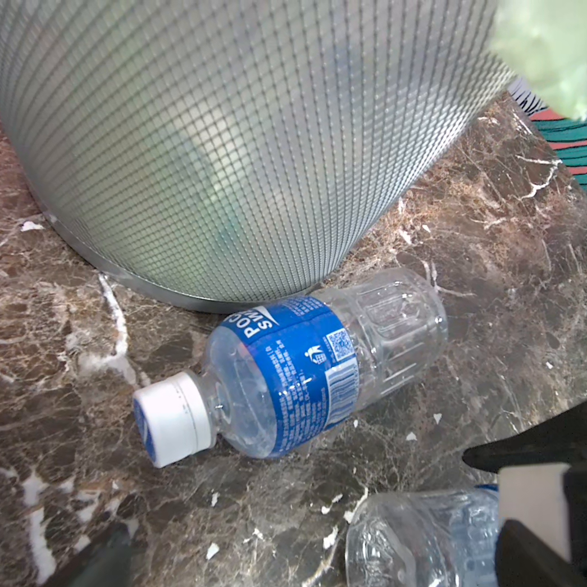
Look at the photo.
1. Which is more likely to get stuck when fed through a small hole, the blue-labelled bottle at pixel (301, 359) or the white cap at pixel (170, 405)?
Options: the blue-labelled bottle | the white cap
the blue-labelled bottle
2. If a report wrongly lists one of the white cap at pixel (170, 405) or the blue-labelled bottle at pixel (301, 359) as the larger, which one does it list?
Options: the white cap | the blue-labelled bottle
the white cap
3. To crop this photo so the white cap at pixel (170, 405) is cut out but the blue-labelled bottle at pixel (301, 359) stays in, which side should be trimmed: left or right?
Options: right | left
left
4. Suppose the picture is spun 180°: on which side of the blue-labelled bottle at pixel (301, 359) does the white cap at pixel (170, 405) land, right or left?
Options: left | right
right
